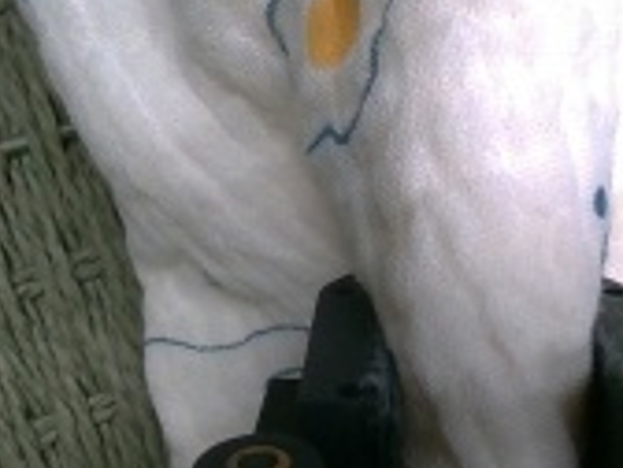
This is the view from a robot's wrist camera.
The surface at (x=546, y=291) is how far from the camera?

8.1cm.

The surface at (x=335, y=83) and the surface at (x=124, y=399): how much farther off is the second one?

6.0cm.

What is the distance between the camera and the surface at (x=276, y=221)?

9.9cm.

